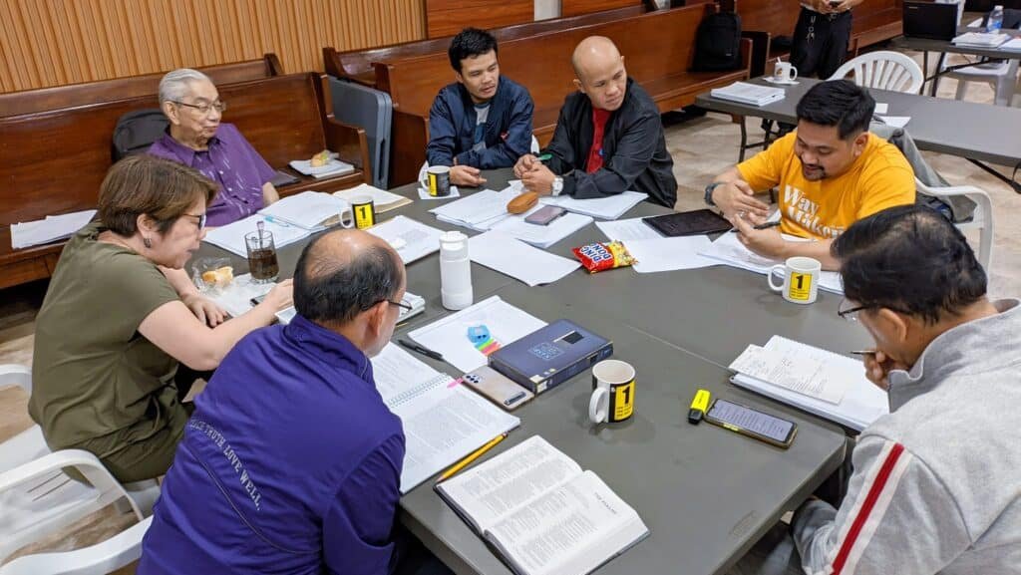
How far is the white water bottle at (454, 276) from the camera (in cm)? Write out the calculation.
Edges: (454, 231), (457, 311)
Real size across the line of sight ≈ 21.4 cm
Apparent size = √((457 − 454)² + (311 − 231)²) = 80 px
Focal length ≈ 700 px
Distance from the camera = focal length × real size ÷ apparent size = 700 × 21.4 ÷ 80 = 187.2 cm
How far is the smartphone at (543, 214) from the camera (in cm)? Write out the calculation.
Edges: (524, 221), (567, 212)
Real size across the line of sight ≈ 15.1 cm
Apparent size = √((567 − 524)² + (221 − 212)²) = 44 px
Distance from the camera = focal length × real size ÷ apparent size = 700 × 15.1 ÷ 44 = 240.2 cm
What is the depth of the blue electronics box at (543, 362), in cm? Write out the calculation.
Edges: (488, 364), (612, 347)
Real size across the line of sight ≈ 28.3 cm
Apparent size = √((612 − 488)² + (364 − 347)²) = 125 px
Distance from the camera = focal length × real size ÷ apparent size = 700 × 28.3 ÷ 125 = 158.5 cm
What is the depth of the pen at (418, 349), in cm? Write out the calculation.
Edges: (398, 339), (444, 361)
Real size across the line of sight ≈ 12.4 cm
Apparent size = √((444 − 398)² + (361 − 339)²) = 51 px
Distance from the camera = focal length × real size ÷ apparent size = 700 × 12.4 ÷ 51 = 170.2 cm
